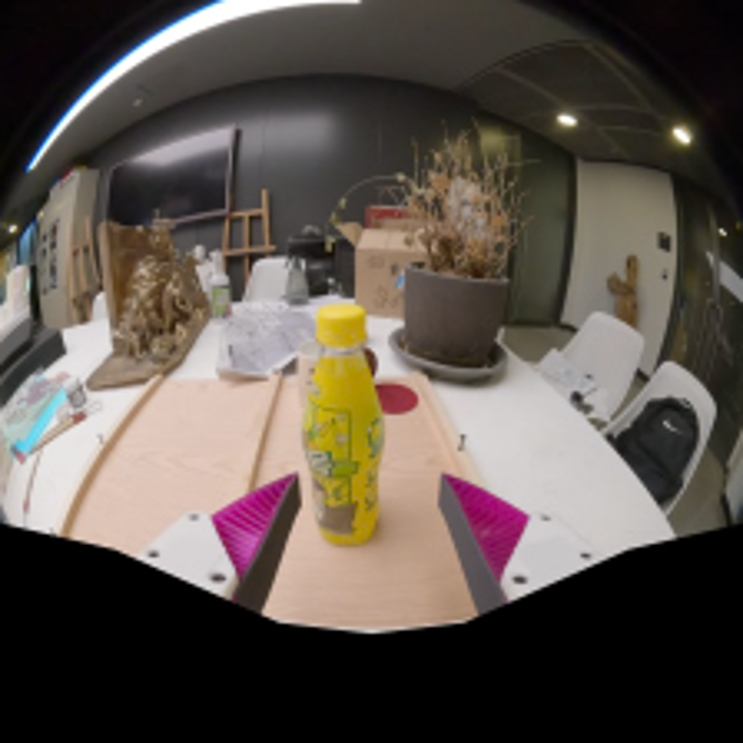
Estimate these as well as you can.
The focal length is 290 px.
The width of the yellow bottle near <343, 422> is 2.1 in.
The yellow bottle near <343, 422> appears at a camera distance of 7.2 in.
